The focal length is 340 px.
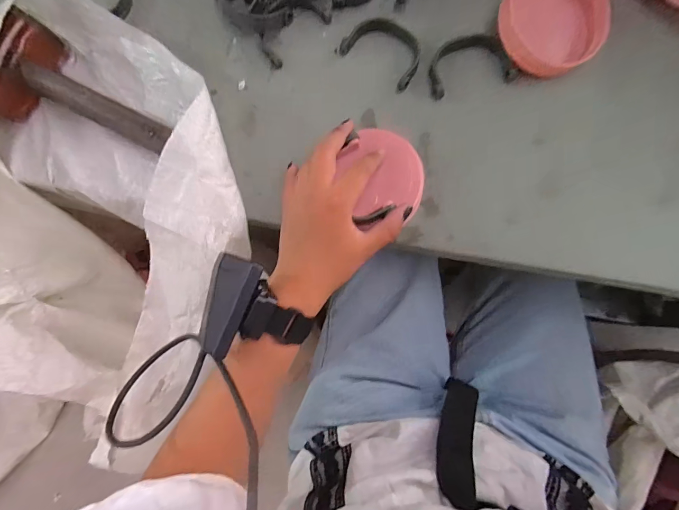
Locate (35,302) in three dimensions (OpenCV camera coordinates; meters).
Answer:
(-0.378, 0.059, 0.429)

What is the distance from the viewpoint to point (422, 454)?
296 millimetres

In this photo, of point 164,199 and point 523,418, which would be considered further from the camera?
point 523,418

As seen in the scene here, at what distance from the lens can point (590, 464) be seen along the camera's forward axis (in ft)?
1.157

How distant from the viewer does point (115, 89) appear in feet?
1.202

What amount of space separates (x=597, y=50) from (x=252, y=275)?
0.365 metres

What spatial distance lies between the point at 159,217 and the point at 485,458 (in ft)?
1.179

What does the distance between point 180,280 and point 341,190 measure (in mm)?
187

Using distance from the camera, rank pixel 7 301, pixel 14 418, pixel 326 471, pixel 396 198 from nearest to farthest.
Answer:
pixel 396 198 → pixel 326 471 → pixel 7 301 → pixel 14 418

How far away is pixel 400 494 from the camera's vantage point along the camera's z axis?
0.271 metres

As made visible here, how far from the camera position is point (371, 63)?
13.61 inches

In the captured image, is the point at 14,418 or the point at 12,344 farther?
the point at 14,418

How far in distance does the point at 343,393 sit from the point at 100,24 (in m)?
0.462

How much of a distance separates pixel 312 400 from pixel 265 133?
0.287m

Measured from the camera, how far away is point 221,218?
318 millimetres

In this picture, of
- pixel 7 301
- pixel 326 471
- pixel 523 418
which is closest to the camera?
pixel 326 471

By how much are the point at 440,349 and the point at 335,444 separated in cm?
17.2

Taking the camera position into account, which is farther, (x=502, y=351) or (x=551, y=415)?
(x=502, y=351)

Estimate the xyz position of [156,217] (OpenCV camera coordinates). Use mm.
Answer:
(-167, -34, 315)

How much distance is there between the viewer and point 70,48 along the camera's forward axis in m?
0.372

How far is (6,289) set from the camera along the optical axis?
41.0 cm

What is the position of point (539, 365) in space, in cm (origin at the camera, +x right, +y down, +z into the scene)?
(22.2, 12.3, 38.4)

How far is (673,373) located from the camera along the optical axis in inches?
16.54
